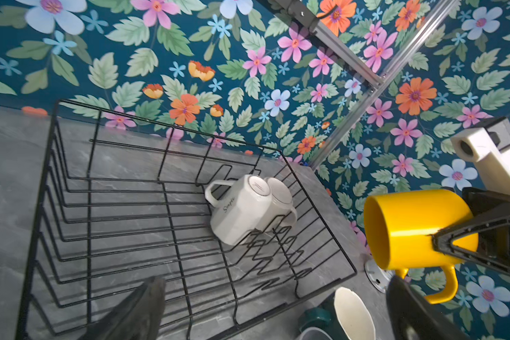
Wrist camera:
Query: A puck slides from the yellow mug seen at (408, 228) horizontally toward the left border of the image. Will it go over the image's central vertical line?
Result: Yes
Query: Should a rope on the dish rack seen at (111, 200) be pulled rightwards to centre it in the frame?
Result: Yes
